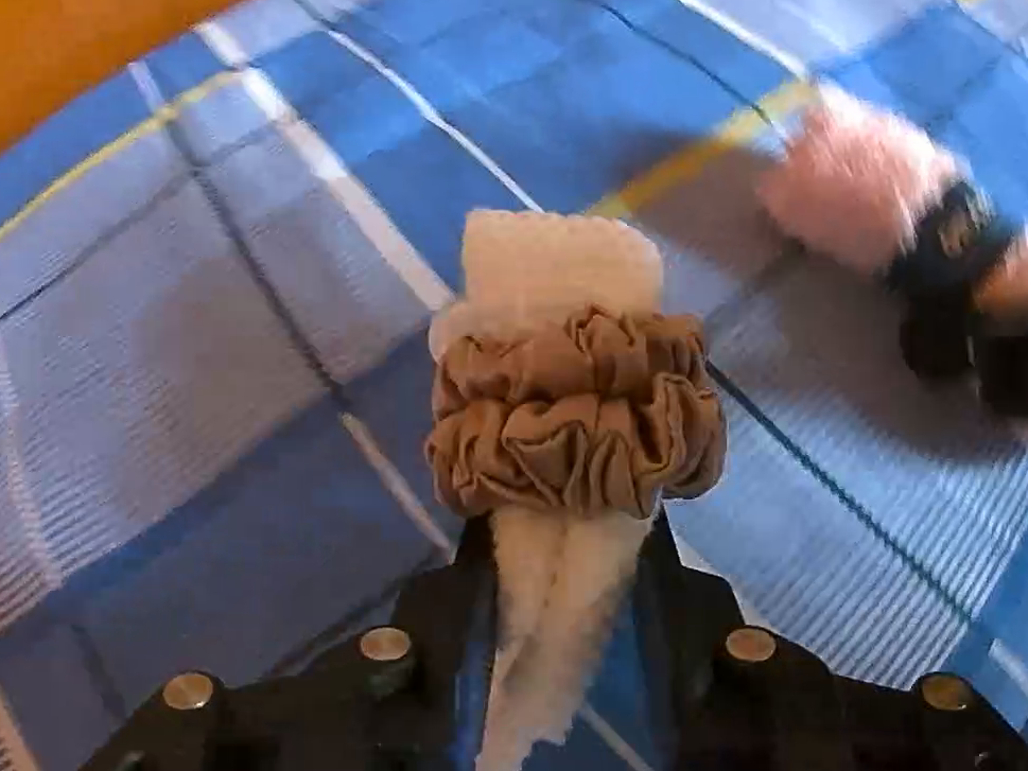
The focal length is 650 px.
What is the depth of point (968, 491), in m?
0.145
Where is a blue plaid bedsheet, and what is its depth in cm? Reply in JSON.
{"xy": [104, 441], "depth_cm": 14.5}
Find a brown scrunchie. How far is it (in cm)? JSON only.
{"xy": [594, 413], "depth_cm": 10.3}
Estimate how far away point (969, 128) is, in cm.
22.5
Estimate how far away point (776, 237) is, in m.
0.187
